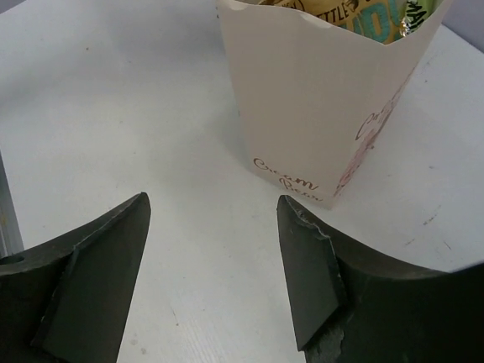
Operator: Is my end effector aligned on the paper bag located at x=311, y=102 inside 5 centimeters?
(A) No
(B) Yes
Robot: A
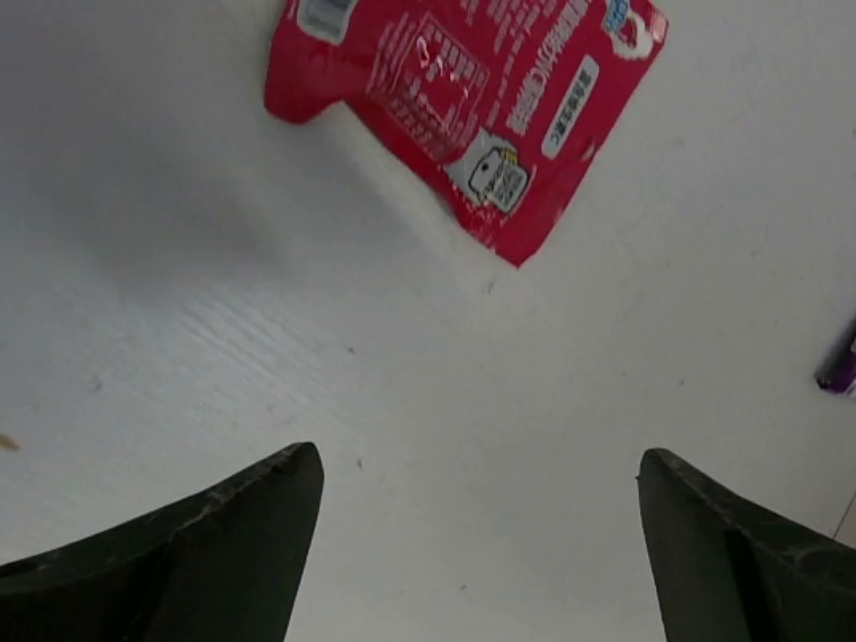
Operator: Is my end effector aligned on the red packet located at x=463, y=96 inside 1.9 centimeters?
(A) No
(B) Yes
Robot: A
